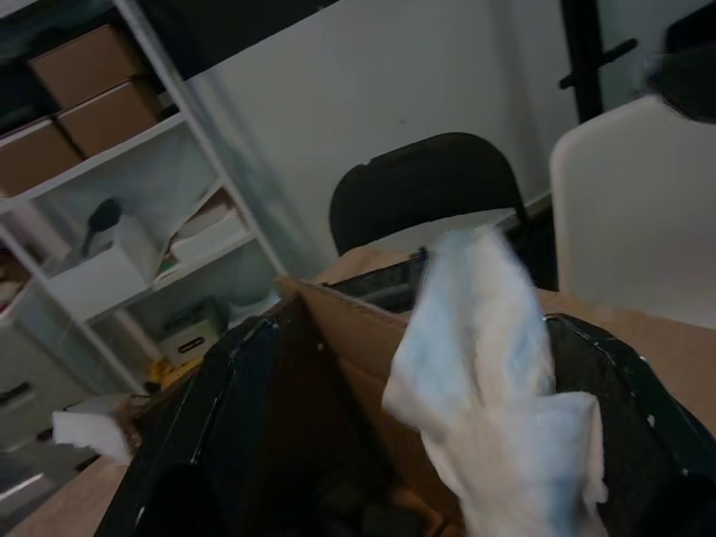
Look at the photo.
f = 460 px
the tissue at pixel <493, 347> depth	10 centimetres.
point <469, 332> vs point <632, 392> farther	Point <469, 332>.
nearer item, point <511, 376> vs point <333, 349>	Point <511, 376>.
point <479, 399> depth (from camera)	9 centimetres.
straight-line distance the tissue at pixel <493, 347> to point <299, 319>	18 centimetres.
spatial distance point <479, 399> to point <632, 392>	3 centimetres.
